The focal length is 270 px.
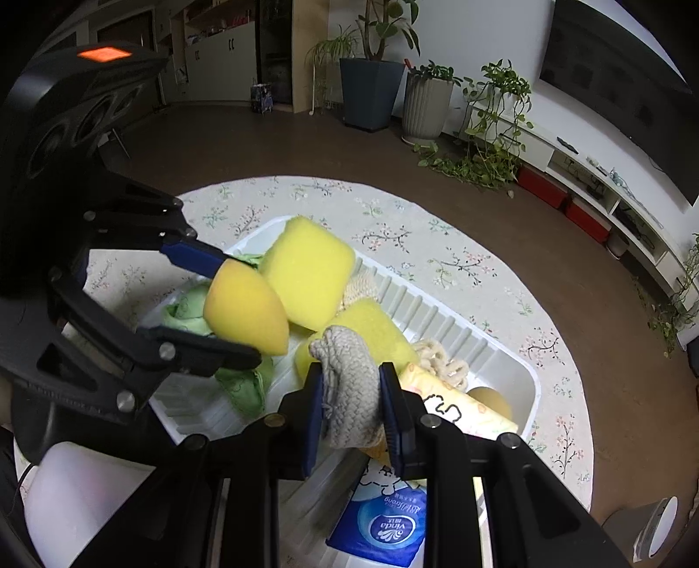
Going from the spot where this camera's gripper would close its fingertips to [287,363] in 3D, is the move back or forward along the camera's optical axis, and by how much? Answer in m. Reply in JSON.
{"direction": "forward", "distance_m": 0.061}

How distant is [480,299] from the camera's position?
23.5 cm

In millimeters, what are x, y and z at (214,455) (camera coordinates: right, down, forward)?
(-41, 46, 64)

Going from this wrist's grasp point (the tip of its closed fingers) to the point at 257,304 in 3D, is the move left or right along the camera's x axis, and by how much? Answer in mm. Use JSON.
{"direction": "left", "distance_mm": 45}

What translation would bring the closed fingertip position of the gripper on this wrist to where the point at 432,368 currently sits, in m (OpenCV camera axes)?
(0.050, 0.004, 0.030)

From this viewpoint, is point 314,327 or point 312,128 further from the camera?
point 312,128

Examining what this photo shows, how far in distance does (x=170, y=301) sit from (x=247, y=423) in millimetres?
111

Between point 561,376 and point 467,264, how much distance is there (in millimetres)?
151

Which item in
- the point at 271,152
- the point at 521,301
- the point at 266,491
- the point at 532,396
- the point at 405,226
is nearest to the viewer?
the point at 266,491

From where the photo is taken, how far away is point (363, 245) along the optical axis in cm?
26.5

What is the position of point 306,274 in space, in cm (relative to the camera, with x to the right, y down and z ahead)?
(-2.6, -1.8, 16.1)

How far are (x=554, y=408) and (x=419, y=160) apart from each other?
4.871 feet

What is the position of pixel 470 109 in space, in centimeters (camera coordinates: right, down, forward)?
(66.1, -106.6, 107.6)

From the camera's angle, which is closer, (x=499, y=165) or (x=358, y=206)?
(x=358, y=206)

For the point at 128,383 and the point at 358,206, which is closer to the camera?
the point at 128,383

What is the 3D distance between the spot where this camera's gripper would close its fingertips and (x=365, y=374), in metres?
0.026

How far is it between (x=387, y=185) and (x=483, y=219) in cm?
47.4

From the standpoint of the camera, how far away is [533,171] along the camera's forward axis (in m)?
1.172

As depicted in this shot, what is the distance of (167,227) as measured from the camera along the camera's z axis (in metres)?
0.116

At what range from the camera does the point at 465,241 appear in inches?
10.98

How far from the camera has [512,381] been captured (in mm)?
173

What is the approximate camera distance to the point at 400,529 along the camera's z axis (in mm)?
107

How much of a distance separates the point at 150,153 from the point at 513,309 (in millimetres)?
2561

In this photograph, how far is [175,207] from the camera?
0.422 ft

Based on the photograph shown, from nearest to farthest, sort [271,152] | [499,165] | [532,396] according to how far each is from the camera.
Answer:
[532,396] → [499,165] → [271,152]

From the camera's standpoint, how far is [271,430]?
0.073 m

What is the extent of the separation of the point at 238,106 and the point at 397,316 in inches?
117.38
